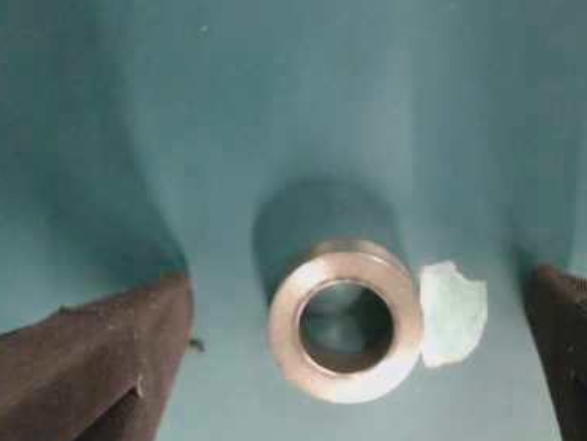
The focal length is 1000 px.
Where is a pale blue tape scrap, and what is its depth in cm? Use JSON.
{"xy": [453, 315], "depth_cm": 17.0}
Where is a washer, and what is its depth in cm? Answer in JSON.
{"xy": [344, 321], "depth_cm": 16.9}
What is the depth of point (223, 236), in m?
0.166
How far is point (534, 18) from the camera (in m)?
0.159
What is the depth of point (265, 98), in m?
0.161
